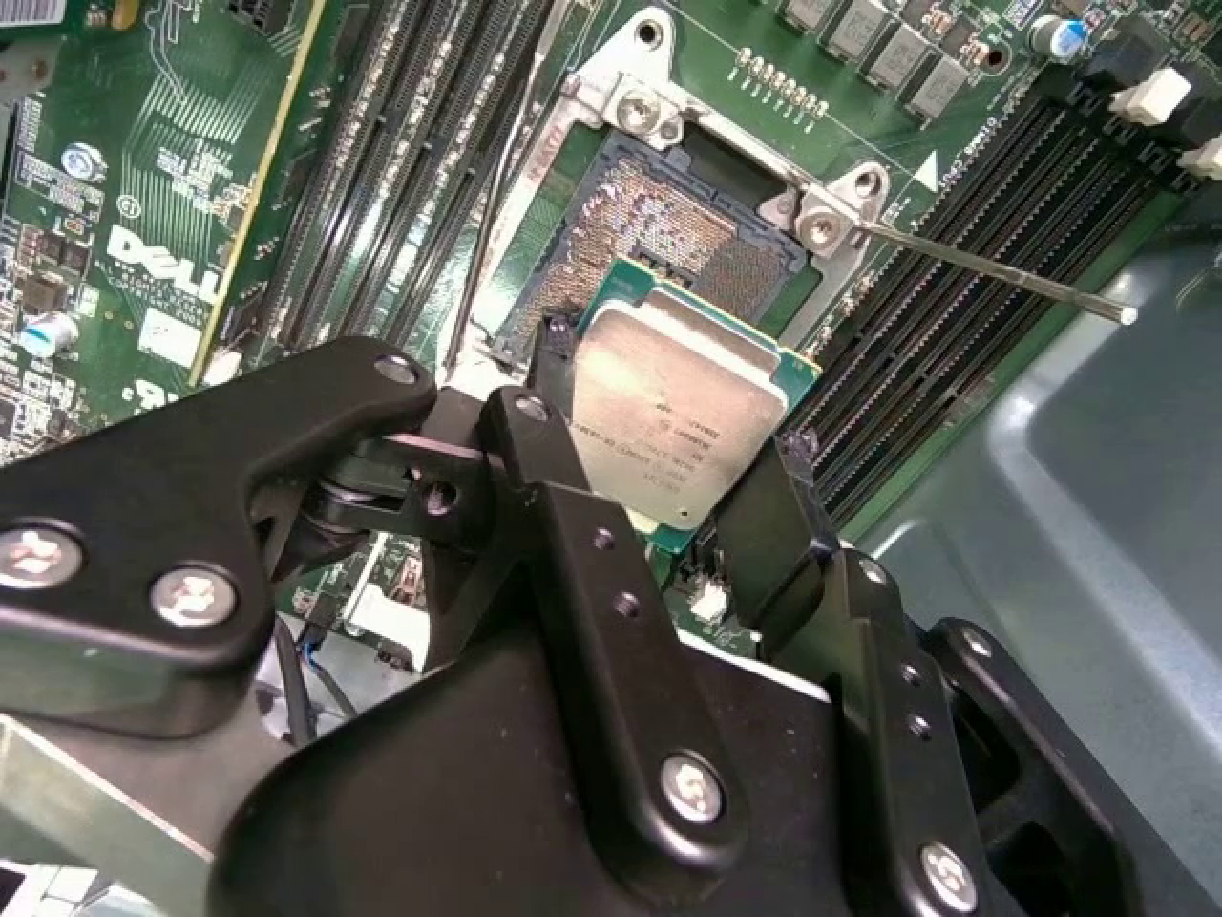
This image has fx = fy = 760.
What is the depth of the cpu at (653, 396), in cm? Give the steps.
Physical size ≈ 4.1 cm
Edges: (575, 352), (755, 454)
Apparent size = √((755 − 575)² + (454 − 352)²) = 207 px
Depth = focal length × physical size ÷ apparent size = 760 × 4.1 ÷ 207 = 15.1 cm
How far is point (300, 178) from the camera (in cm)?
15.2
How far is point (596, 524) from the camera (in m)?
0.09
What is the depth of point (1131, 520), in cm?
14.9
